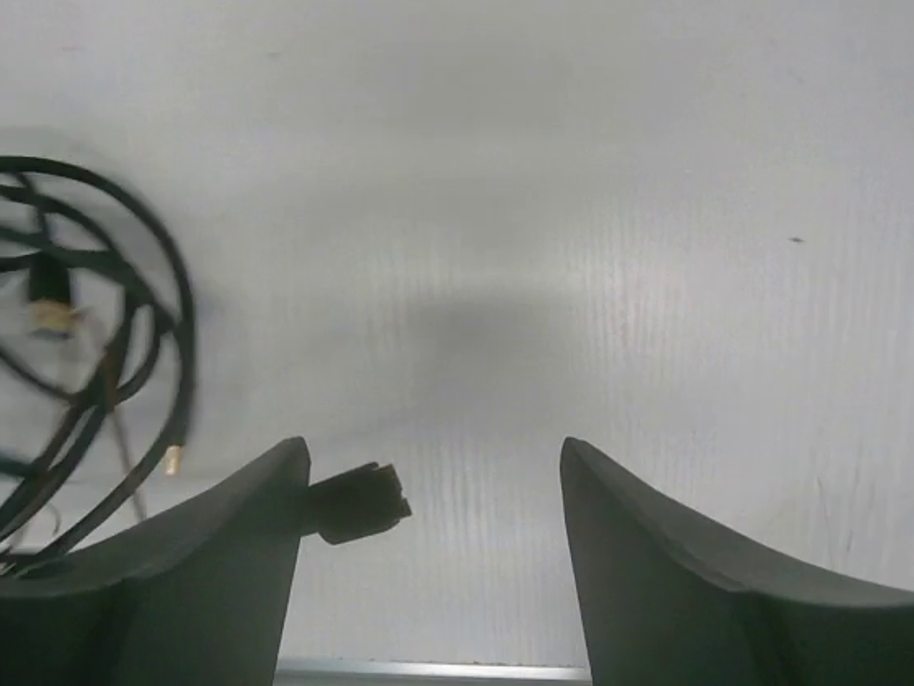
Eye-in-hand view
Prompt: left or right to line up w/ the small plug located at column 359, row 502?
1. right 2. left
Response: 2. left

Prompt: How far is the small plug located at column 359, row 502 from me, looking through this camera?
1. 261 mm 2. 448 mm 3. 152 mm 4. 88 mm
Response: 3. 152 mm

